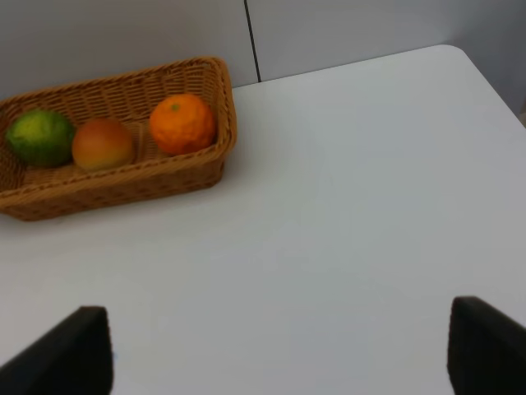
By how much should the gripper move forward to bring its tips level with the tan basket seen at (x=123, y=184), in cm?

36 cm

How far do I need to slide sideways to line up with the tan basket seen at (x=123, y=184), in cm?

Left: 14 cm

